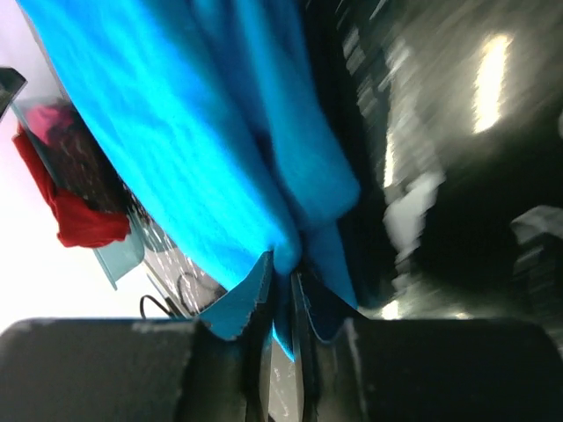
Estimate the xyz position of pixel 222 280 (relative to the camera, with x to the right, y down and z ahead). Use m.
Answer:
(-0.036, 0.038, 0.196)

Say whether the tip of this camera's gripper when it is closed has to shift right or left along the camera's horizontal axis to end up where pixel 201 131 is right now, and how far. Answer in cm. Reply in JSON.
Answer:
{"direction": "left", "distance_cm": 2.9}

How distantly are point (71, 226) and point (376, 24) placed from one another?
503 millimetres

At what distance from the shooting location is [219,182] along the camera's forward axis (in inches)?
5.57

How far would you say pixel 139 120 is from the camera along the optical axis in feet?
0.626

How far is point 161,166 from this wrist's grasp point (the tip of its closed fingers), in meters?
0.095

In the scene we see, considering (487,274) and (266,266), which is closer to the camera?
(487,274)

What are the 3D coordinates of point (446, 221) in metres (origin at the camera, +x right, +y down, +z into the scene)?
(0.042, 0.002, 0.090)

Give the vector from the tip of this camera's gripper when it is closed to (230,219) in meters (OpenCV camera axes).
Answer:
(-0.022, -0.017, 0.004)

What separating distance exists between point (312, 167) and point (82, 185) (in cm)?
53.6

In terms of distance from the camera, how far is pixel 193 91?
4.90 inches

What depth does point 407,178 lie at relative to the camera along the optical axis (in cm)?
9.4

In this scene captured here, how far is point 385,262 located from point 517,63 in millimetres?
71

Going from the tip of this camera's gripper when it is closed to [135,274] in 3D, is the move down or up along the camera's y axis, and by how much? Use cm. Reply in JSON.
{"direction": "down", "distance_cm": 13.6}

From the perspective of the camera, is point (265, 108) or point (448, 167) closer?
point (448, 167)

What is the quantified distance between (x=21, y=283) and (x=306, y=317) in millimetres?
877

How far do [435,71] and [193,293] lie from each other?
1.409 ft

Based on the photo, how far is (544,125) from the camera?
0.063 metres

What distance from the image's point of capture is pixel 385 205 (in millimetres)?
105

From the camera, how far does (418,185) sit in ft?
0.302

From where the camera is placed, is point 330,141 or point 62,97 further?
point 62,97

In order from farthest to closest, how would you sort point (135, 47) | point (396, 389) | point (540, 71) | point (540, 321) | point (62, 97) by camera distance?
point (62, 97) > point (135, 47) > point (540, 321) > point (540, 71) > point (396, 389)

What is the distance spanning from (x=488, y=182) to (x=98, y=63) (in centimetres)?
20.8

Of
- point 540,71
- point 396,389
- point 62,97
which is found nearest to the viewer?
point 396,389

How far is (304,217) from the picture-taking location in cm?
11.9

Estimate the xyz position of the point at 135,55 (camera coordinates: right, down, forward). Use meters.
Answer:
(-0.069, -0.074, 0.158)

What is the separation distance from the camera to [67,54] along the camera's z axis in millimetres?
213
